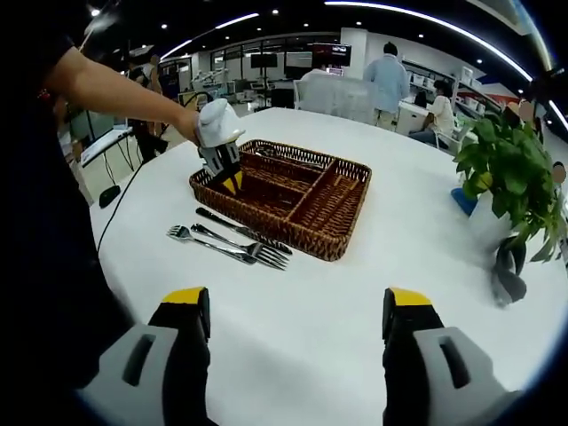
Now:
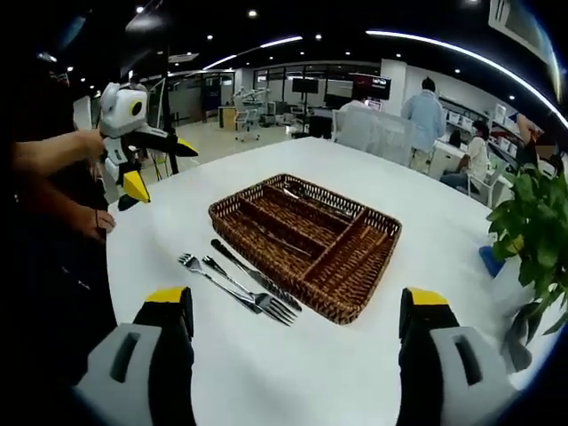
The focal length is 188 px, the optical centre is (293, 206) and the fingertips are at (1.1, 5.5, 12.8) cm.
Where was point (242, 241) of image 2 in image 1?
[226, 200]
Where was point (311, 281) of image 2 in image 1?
[296, 222]
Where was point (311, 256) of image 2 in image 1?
[292, 203]
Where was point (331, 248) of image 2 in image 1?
[309, 193]
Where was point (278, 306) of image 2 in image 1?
[270, 253]
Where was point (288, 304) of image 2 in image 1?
[279, 250]
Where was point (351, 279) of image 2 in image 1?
[332, 220]
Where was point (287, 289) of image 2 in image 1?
[274, 237]
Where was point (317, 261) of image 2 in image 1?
[298, 205]
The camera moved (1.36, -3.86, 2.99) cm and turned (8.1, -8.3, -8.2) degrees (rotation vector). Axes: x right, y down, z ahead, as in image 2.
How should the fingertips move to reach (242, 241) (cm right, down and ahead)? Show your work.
Match in image 1: (226, 200)
Lens distortion: too large to triangulate
Depth by eye ≈ 31.3 cm
Right of the camera ≈ -8.9 cm
Down from the camera ≈ 6.1 cm
From the fingertips = (right, down, depth) - fingertips = (-8.9, 6.1, 31.3) - (1.1, 5.5, 12.8) = (-10.0, 0.6, 18.5) cm
Is that point where the fingertips would close? no
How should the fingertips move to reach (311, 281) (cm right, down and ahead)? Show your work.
Match in image 1: (296, 222)
Lens distortion: too large to triangulate
Depth by eye ≈ 29.1 cm
Right of the camera ≈ 3.0 cm
Down from the camera ≈ 12.4 cm
From the fingertips = (right, down, depth) - fingertips = (3.0, 12.4, 29.1) - (1.1, 5.5, 12.8) = (1.9, 6.9, 16.3) cm
Is that point where the fingertips would close? no
